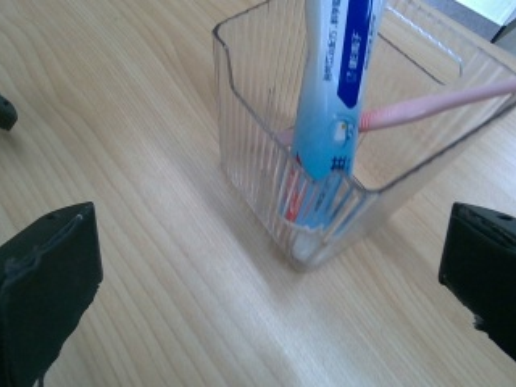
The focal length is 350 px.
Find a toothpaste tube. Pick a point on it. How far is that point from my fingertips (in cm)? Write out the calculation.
Where the fingertips would meet: pixel (265, 213), depth ≈ 11.2 cm
Toothpaste tube: pixel (342, 20), depth ≈ 15.6 cm
Forward = object depth − fingertip depth = 15.6 − 11.2 = 4.4 cm
Right of the fingertips ≈ 3.8 cm
Down from the fingertips ≈ -8.4 cm
Straight-line distance = √(forward² + right² + down²) = √(4.4² + 3.8² + (-8.4)²) = 10.2 cm
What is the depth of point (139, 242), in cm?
22.0
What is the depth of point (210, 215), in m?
0.232
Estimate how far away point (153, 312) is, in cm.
19.9
